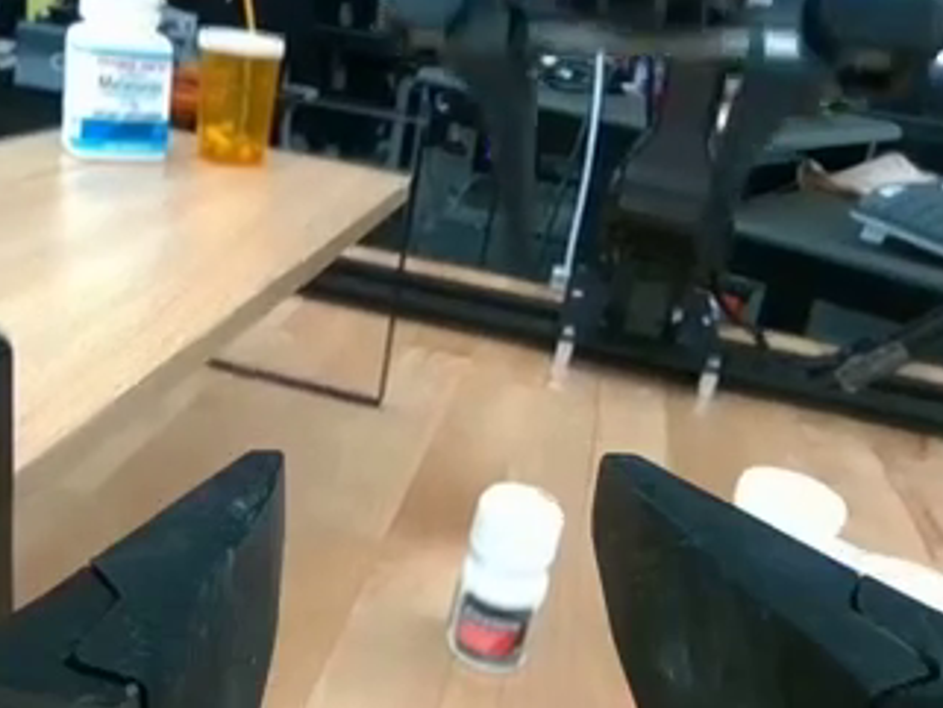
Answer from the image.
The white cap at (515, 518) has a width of 3.3 centimetres.
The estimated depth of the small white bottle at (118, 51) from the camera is 47.3 centimetres.
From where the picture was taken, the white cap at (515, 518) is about 36.4 centimetres away.
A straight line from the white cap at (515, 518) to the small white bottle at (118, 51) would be 29.8 centimetres long.
